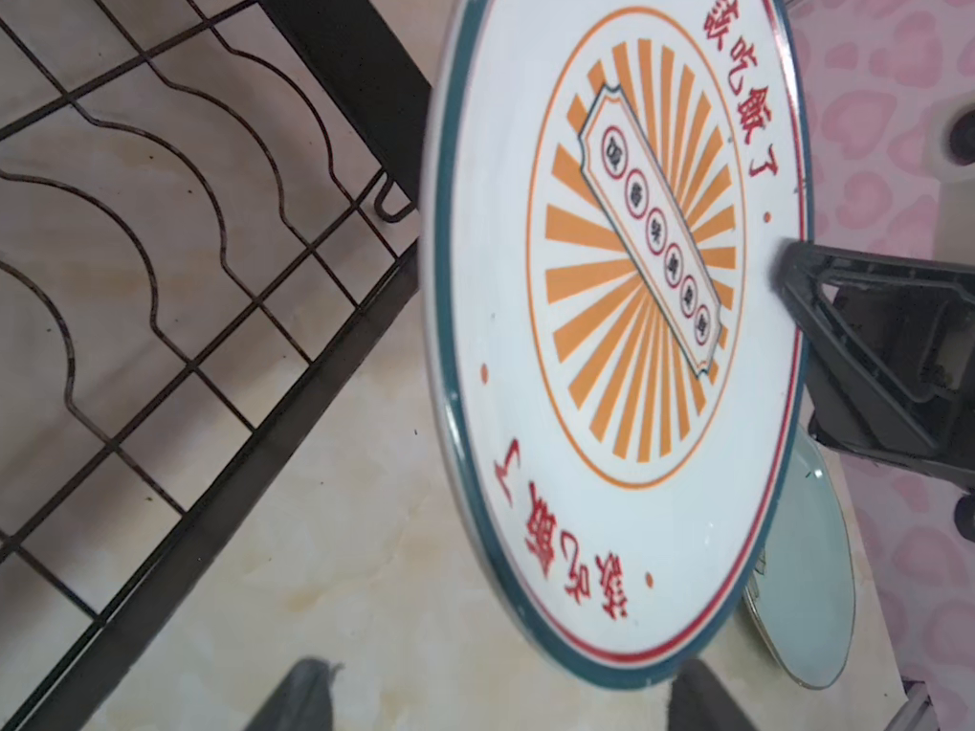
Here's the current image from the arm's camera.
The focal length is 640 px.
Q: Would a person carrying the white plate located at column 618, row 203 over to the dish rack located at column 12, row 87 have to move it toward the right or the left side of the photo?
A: left
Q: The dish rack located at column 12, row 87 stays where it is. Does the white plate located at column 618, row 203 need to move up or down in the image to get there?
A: up
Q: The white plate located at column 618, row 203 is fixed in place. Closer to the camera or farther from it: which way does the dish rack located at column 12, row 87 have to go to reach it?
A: closer
